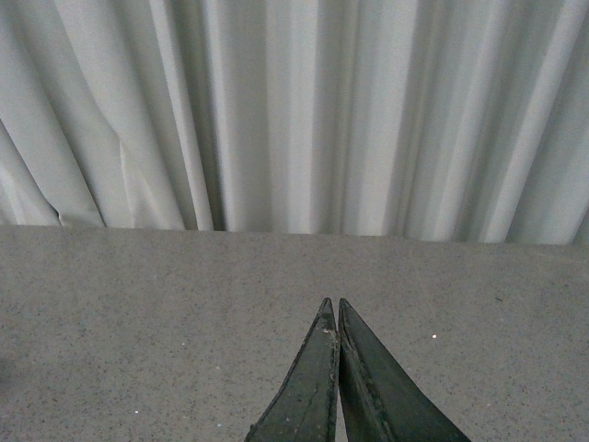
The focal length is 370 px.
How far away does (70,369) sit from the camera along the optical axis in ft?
1.376

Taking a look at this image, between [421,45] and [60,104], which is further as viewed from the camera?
[60,104]

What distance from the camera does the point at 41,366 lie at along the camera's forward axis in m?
0.424

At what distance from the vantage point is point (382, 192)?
641 mm

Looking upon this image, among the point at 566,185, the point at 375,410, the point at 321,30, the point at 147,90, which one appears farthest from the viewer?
the point at 566,185

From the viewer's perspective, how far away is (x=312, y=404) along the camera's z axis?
63 millimetres

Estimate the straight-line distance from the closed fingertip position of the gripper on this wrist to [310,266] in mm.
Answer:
501

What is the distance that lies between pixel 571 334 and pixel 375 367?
0.543 meters

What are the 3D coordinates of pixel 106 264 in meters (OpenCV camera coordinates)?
(-0.308, 0.064, 0.595)

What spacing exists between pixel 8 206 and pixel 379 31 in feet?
2.402

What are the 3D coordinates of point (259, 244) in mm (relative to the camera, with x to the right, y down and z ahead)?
(-62, 34, 657)

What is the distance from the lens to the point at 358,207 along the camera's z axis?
2.245 ft

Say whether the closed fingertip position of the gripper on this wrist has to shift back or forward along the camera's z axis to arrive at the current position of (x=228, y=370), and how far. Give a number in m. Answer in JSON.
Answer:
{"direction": "forward", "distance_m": 0.320}

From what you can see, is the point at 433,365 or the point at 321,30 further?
the point at 321,30

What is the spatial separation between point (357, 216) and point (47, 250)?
55.3 centimetres

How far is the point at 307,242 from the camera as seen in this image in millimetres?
662

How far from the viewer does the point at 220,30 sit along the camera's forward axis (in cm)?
50.9

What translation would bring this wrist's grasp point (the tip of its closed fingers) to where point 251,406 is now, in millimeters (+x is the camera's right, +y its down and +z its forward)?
(-53, 168, 282)

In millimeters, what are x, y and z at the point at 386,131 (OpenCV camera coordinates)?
(146, -151, 587)

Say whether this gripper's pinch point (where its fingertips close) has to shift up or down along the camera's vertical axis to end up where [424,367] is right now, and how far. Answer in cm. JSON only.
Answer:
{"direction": "down", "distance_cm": 14.5}

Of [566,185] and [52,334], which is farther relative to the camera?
[566,185]

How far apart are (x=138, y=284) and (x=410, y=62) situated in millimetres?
518

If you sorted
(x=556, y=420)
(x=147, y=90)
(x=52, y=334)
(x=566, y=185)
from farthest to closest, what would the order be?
(x=566, y=185), (x=147, y=90), (x=52, y=334), (x=556, y=420)

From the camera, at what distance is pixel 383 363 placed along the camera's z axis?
0.241 ft

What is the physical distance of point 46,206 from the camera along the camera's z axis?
2.218 feet

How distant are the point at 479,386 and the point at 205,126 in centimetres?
53.9

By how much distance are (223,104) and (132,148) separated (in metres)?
0.166
